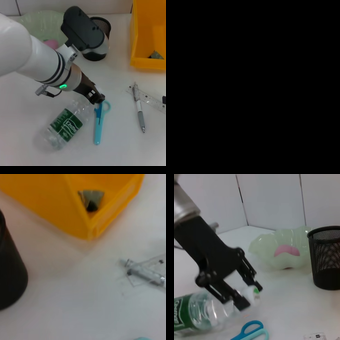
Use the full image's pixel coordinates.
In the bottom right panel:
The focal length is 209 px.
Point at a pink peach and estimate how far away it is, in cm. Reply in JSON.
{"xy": [286, 250], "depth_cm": 49.8}
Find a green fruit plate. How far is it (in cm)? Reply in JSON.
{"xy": [264, 245], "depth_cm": 59.6}
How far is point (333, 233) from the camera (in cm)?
42.8
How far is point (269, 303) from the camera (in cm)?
39.3
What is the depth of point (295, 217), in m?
0.73
